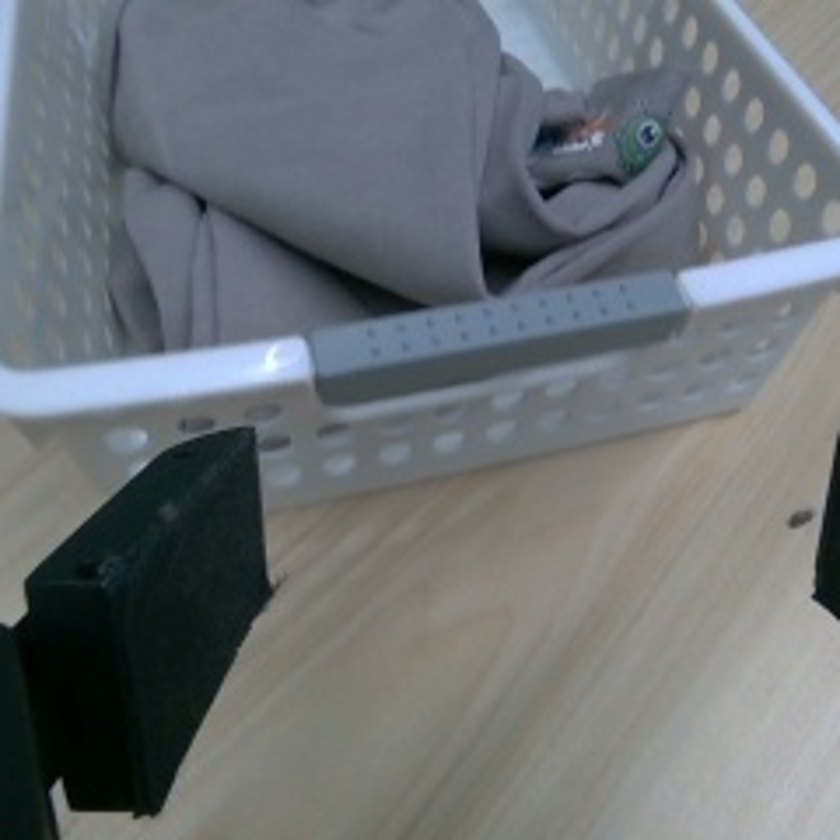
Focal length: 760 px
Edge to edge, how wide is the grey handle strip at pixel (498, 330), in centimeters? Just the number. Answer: 1.5
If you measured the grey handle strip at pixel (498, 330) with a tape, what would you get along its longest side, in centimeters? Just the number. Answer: 7.8
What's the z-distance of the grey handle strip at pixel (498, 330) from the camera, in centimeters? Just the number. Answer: 15.4
